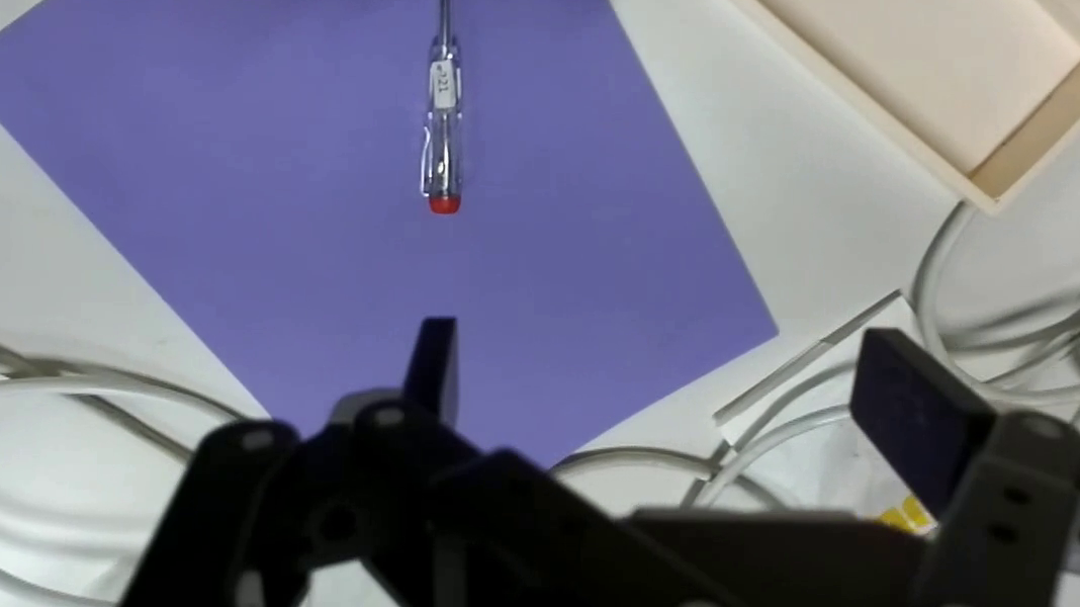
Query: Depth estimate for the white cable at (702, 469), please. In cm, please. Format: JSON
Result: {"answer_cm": 43.6}
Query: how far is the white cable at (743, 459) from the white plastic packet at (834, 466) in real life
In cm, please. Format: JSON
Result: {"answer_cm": 6.3}
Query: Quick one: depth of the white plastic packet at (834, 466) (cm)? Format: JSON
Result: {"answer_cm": 43.9}
